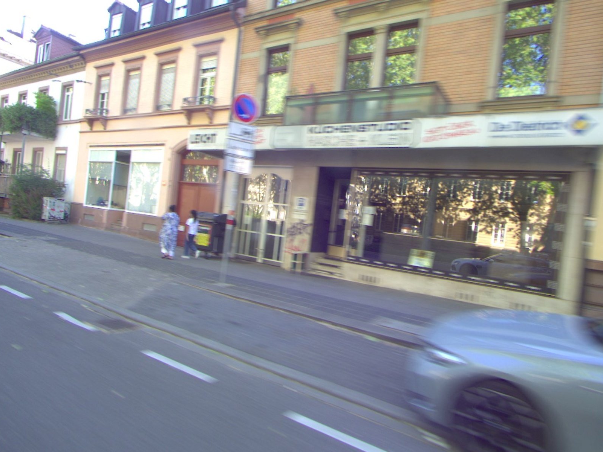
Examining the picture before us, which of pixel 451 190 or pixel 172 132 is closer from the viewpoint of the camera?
pixel 451 190

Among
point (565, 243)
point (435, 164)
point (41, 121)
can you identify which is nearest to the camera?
point (565, 243)

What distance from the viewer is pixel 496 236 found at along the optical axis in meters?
16.1

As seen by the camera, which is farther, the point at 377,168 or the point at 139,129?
the point at 139,129

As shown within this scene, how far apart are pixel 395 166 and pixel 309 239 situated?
324cm

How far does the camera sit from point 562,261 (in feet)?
25.6

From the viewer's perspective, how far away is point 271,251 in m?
15.4

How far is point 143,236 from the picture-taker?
15528mm

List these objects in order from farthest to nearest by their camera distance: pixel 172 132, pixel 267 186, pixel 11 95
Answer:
pixel 11 95 > pixel 172 132 > pixel 267 186

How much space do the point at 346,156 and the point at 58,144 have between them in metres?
17.1

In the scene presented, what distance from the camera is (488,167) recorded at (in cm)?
872

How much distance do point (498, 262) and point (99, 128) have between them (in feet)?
58.7

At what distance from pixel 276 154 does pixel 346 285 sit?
4.93 metres

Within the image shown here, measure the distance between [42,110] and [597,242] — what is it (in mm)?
24095

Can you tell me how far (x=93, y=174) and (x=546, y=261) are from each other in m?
18.5

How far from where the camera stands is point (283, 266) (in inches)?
460

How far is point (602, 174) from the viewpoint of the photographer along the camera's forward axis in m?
7.63

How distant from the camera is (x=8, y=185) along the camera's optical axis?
64.7 feet

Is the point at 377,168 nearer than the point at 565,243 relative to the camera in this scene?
No

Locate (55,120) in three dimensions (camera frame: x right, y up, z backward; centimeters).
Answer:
(-1310, 538, -2004)

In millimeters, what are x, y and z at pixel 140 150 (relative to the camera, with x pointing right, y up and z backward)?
(-6920, 3137, -16114)

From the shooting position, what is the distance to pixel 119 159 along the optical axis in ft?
57.1

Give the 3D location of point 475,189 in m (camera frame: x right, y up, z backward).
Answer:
(5.20, 1.05, -11.12)
